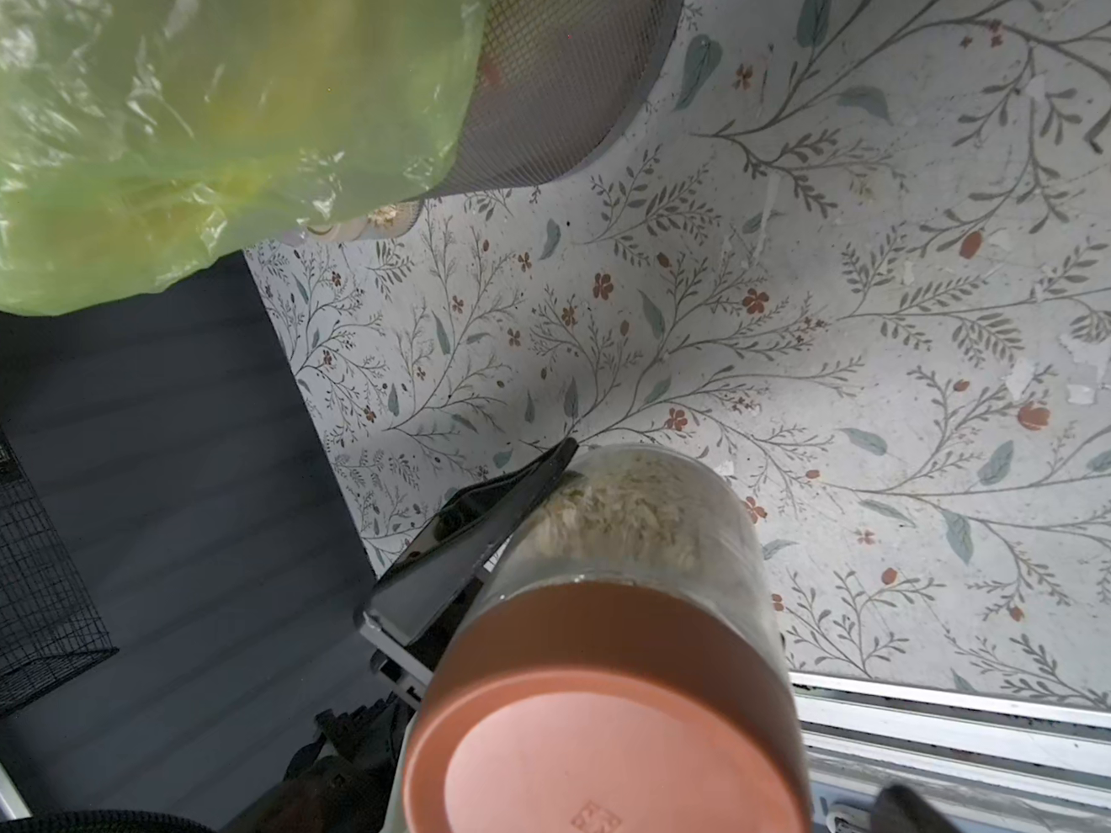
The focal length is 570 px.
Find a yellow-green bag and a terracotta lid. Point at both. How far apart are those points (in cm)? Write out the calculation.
Yellow-green bag: at (86, 145), depth ≈ 12.5 cm
Terracotta lid: at (608, 769), depth ≈ 10.5 cm
Gap in the image plane ≈ 16.5 cm
Depth gap = 12.5 - 10.5 = 2.0 cm
Straight-line distance = sqrt(gap in the image plane^2 + depth gap^2) = sqrt(16.5^2 + 2.0^2) = 16.6 cm
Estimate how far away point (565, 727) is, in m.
0.10
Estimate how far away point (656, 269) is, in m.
0.35
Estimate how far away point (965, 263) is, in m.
0.26
